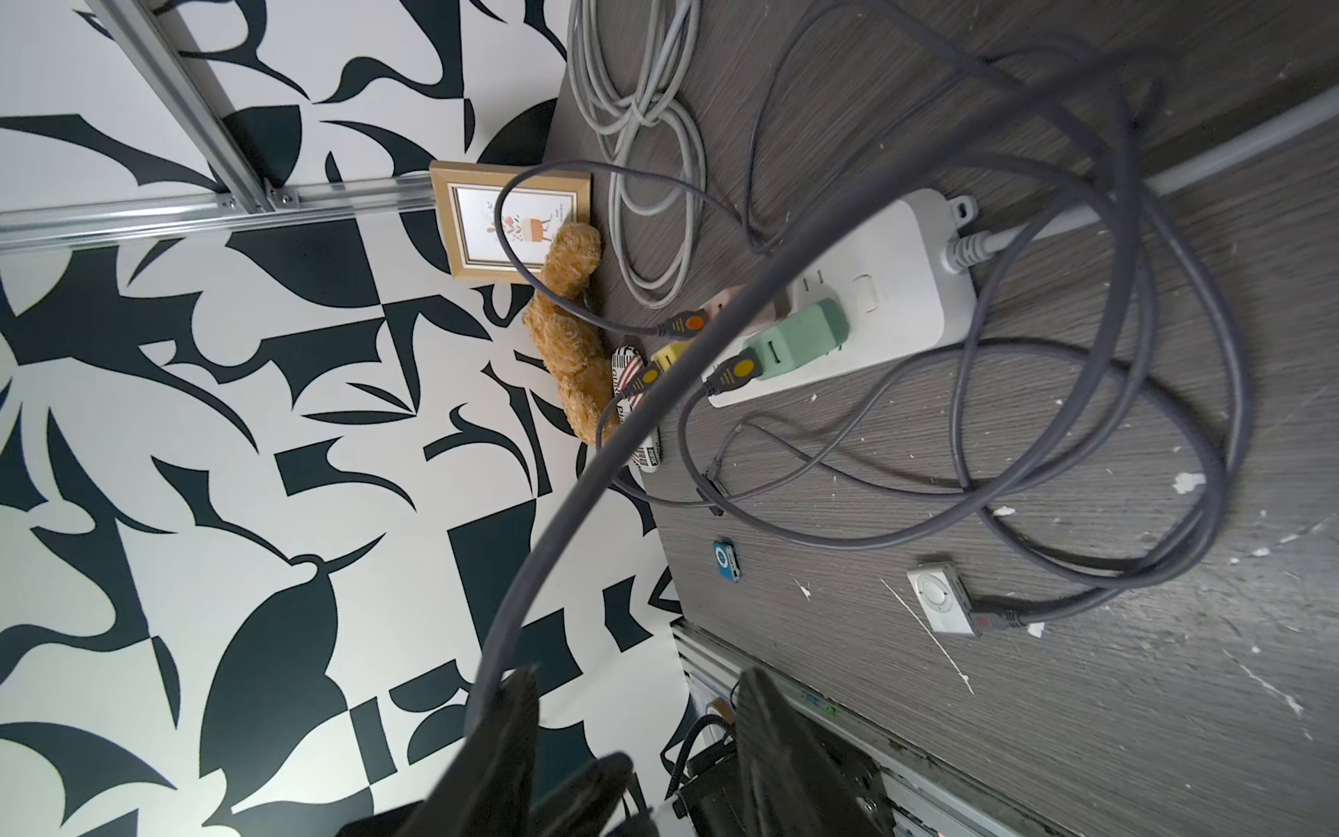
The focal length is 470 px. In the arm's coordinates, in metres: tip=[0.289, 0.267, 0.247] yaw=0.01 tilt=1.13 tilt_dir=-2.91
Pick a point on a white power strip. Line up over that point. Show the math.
White power strip: at (909, 303)
Where the gripper would land: (1211, 397)
Error right in the image ≈ -0.105 m
Error up in the image ≈ -0.003 m
Image right, in the arm's axes = (cos(yaw), sin(yaw)) = (cos(0.01), sin(0.01)) = (1.000, 0.010)
Image up, in the arm's axes = (-sin(yaw), cos(yaw)) = (-0.010, 1.000)
Move = error right × image right + error up × image up = -0.105 × (1.000, 0.010) + (-0.003) × (-0.010, 1.000) = (-0.105, -0.004) m
Target = tip + move = (0.289, 0.267) + (-0.105, -0.004) = (0.184, 0.263) m
Length of the move = √((-0.105)² + (-0.004)²) = 0.105 m
Lined up before the move (within 0.02 m)? 0.105 ≥ 0.02, so no
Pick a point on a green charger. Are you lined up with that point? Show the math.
Green charger: at (811, 333)
Where the gripper would land: (1211, 397)
Error right in the image ≈ -0.133 m
Error up in the image ≈ -0.025 m (measured parallel to the ground, though from here the point appears above the landing spot)
Image right, in the arm's axes = (cos(yaw), sin(yaw)) = (cos(0.01), sin(0.01)) = (1.000, 0.010)
Image up, in the arm's axes = (-sin(yaw), cos(yaw)) = (-0.010, 1.000)
Move = error right × image right + error up × image up = -0.133 × (1.000, 0.010) + (-0.025) × (-0.010, 1.000) = (-0.133, -0.026) m
Target = tip + move = (0.289, 0.267) + (-0.133, -0.026) = (0.156, 0.241) m
Length of the move = √((-0.133)² + (-0.026)²) = 0.136 m
Lined up (within 0.02 m)? 0.136 ≥ 0.02, so no
